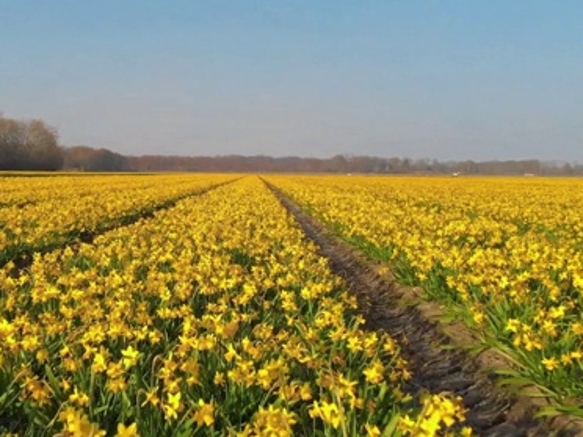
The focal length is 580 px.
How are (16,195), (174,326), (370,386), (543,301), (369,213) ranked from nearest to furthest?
(370,386)
(174,326)
(543,301)
(369,213)
(16,195)

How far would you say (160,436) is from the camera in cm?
353

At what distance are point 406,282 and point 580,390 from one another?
536cm

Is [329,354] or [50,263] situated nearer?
[329,354]

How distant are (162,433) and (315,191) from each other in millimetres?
34342

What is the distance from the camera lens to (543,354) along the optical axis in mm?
5906

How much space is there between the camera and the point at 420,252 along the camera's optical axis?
10621mm

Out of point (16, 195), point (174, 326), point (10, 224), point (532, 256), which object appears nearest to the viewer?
point (174, 326)

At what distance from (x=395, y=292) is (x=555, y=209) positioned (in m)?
16.8

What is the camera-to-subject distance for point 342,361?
463 centimetres

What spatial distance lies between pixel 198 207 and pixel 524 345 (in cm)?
1635

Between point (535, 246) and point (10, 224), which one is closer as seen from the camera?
point (535, 246)

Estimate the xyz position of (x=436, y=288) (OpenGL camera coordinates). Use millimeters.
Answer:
(2202, -1079, -9305)

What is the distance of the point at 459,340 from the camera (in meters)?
7.88

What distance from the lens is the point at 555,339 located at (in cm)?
635

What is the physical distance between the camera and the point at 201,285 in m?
7.03

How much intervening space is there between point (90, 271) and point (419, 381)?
14.2 ft

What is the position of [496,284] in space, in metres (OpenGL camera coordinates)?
(2.77, -0.89, -8.38)

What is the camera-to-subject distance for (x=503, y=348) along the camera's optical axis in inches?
261

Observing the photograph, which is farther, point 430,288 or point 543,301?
point 430,288

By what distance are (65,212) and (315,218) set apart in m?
11.7

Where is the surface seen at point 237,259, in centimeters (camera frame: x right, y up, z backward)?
(-101, -75, -1064)

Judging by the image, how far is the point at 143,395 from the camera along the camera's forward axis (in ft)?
13.2
